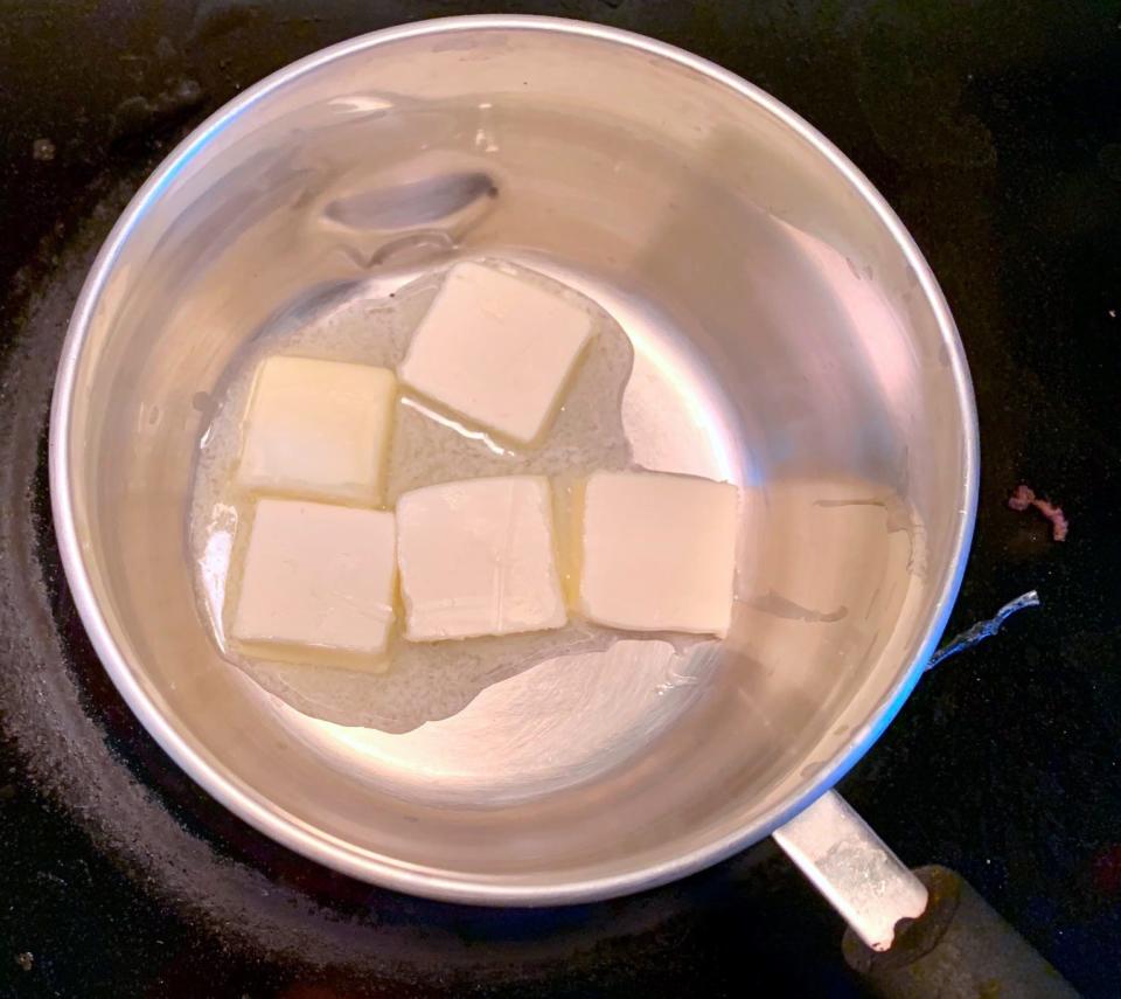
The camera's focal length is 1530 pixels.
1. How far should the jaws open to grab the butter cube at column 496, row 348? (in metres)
Somewhere near 0.033 metres.
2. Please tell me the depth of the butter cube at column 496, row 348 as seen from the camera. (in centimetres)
The camera is 30.8 centimetres from the butter cube at column 496, row 348.
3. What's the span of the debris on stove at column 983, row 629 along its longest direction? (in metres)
0.027 metres end to end.
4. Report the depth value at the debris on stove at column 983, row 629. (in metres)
Looks like 0.314 metres.
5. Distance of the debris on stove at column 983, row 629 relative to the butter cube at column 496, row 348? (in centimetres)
Around 11.5 centimetres, point to point.
